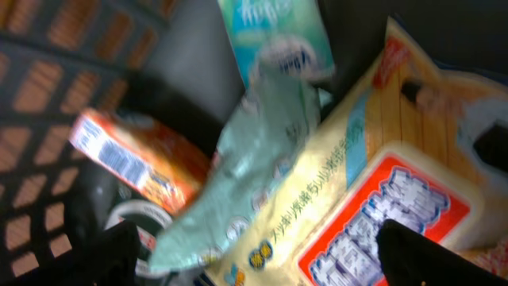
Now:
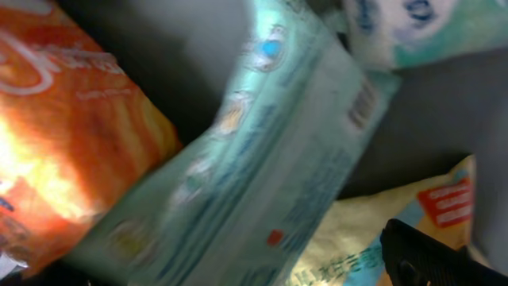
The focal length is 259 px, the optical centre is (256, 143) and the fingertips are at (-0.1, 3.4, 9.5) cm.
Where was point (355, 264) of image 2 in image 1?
[347, 143]
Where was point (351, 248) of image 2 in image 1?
[337, 137]
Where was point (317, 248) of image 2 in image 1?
[318, 152]
